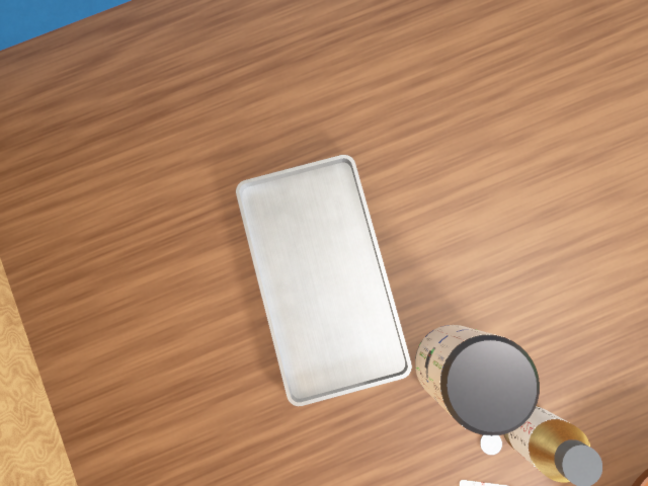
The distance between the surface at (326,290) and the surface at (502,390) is 183 millimeters.
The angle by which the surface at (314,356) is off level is 0°.
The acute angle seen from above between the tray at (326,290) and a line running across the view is 75°.
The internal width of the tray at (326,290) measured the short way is 113 millimeters.
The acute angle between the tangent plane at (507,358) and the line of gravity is 90°.
